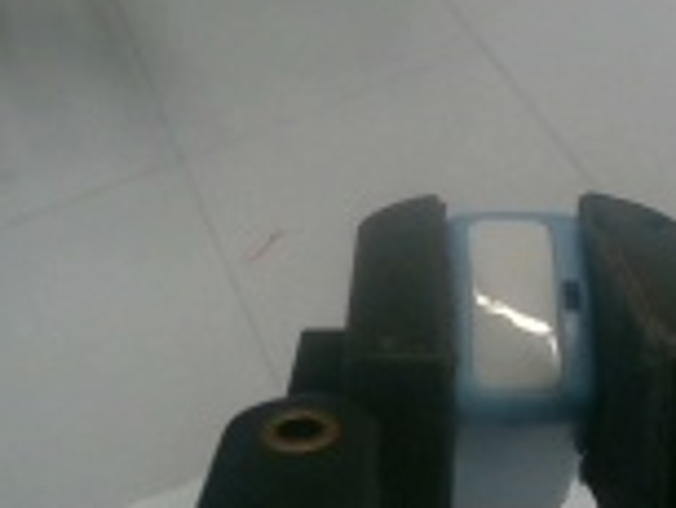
Operator: Let me know the depth of the blue collar at [510, 360].
A) 4 centimetres
B) 8 centimetres
Robot: B
Operator: Let me know the depth of the spot at [156, 117].
A) 9 centimetres
B) 13 centimetres
C) 19 centimetres
D) 28 centimetres
Robot: D
Operator: Let me know the depth of the spot at [616, 64].
A) 48 centimetres
B) 26 centimetres
Robot: B
Operator: Let me know the depth of the spot at [125, 461].
A) 87 centimetres
B) 21 centimetres
C) 54 centimetres
D) 34 centimetres
Robot: B
Operator: Let me know the depth of the spot at [284, 121].
A) 50 centimetres
B) 93 centimetres
C) 27 centimetres
D) 172 centimetres
Robot: C
Operator: Let me know the depth of the spot at [254, 276].
A) 24 centimetres
B) 16 centimetres
C) 10 centimetres
Robot: A
Operator: Which is further off, the spot at [143, 360] or the spot at [59, 103]?
A) the spot at [143, 360]
B) the spot at [59, 103]
Robot: B
Operator: how far is it the blue collar at [510, 360] to the spot at [125, 461]
A) 10 centimetres
B) 15 centimetres
Robot: B
